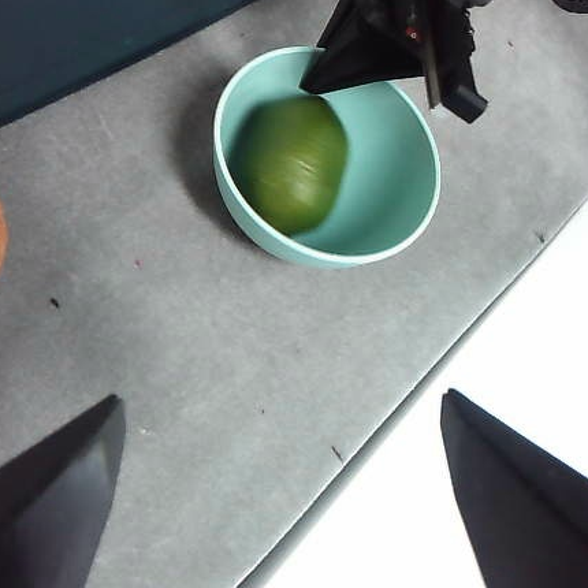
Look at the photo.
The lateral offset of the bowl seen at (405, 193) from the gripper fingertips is 6.3 cm right.
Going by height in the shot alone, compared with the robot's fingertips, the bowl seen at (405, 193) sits higher.
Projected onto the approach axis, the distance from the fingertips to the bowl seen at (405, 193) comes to 21.6 cm.
